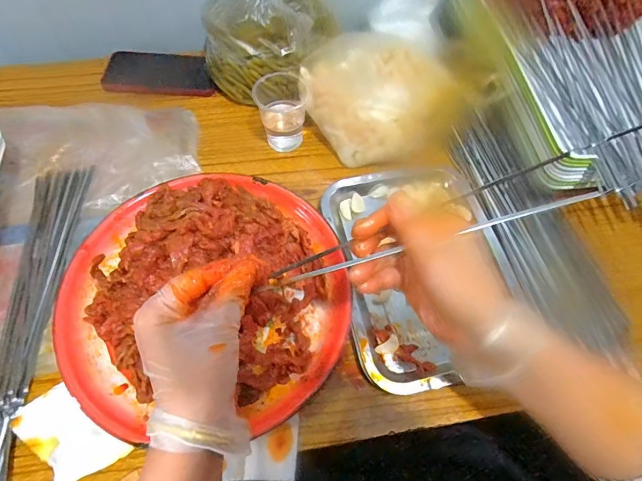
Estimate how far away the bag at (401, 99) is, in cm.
52.3
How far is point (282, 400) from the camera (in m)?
0.359
